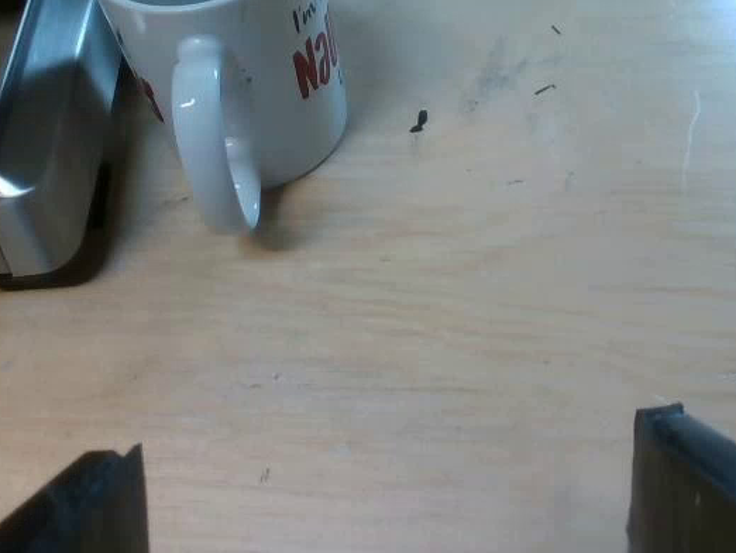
Input: Which one is more distant from the lens: the surface at (x=505, y=172) or the surface at (x=182, y=47)?
Output: the surface at (x=505, y=172)
Input: closest to cam between the surface at (x=708, y=41) and the white mug seen at (x=260, y=71)?
Output: the white mug seen at (x=260, y=71)
Input: depth of the surface at (x=449, y=381)
Answer in inches.
Output: 11.9 inches
Input: What's the distance to the surface at (x=255, y=225) from the camera position? Answer in inches.
Output: 12.6 inches
Input: Can you see whether the surface at (x=286, y=280) or the surface at (x=412, y=74) is farther from the camera?
Output: the surface at (x=412, y=74)
Input: Report the point-to-point distance between the surface at (x=449, y=381) and the white mug seen at (x=260, y=71). Answer in inches.
Output: 5.0 inches
Input: how far is the surface at (x=182, y=47) from the surface at (x=286, y=280) in real life
Answer in inches.
Output: 3.7 inches
